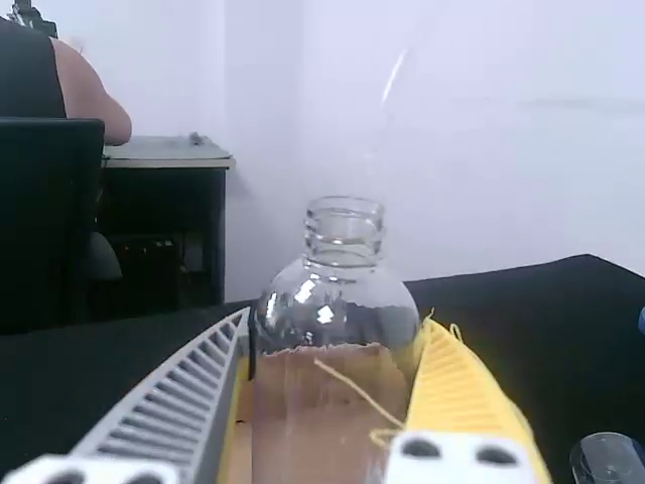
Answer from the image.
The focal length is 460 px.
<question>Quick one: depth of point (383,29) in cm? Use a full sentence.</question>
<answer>Relative to the camera, point (383,29) sits at a depth of 127 cm.</answer>
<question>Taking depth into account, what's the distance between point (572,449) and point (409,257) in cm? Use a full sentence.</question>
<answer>distance from point (572,449) to point (409,257) is roughly 92 cm</answer>
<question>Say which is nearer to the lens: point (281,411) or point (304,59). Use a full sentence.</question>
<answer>Comparing point (281,411) and point (304,59), the smaller distance from the camera belongs to point (281,411).</answer>
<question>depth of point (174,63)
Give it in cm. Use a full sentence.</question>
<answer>Point (174,63) is at a depth of 198 cm.</answer>
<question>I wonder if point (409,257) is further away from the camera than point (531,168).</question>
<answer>Yes.</answer>
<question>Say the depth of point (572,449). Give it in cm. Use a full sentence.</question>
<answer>The distance from the camera to point (572,449) is 32 cm.</answer>
